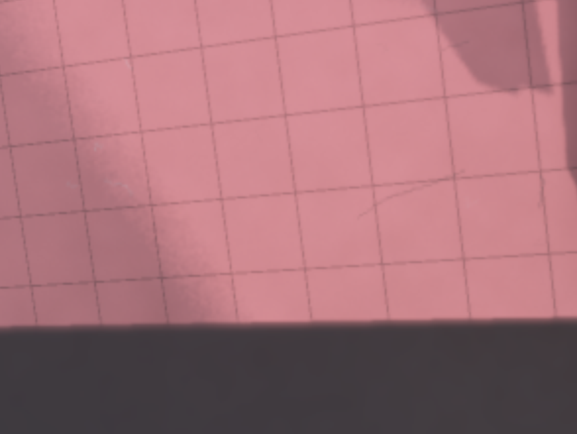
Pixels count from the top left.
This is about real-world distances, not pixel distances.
Going straight from the point at column 358, row 105 to the point at column 136, row 55 covers 1.8 in.
Going straight from the point at column 362, row 120 to the point at column 24, row 425 covers 4.0 in.
Between the point at column 454, row 61 and the point at column 24, row 425, the one closer to the camera is the point at column 24, row 425.
The z-distance from the camera to the point at column 87, row 93 is 6.2 in.
Measured from the camera, the point at column 362, row 120 is 5.7 in away.
From the lens, the point at column 358, row 105 is about 5.7 in away.
The image puts the point at column 136, row 55 at a depth of 6.0 in.
